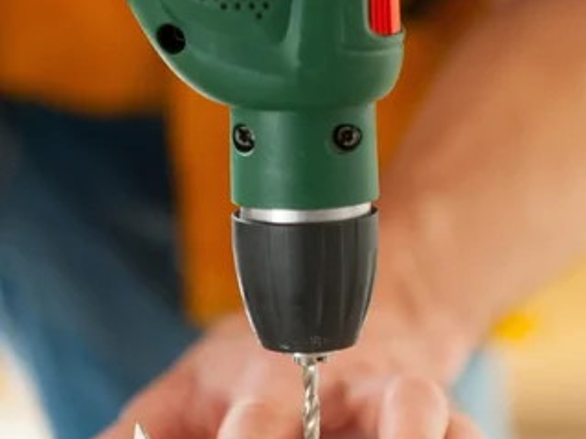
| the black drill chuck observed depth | 69.4 cm |
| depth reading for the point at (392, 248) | 94.8 cm |
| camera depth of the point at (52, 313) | 108.1 cm |
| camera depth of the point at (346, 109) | 70.3 cm |
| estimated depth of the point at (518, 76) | 101.0 cm |
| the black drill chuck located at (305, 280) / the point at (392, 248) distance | 25.5 cm |
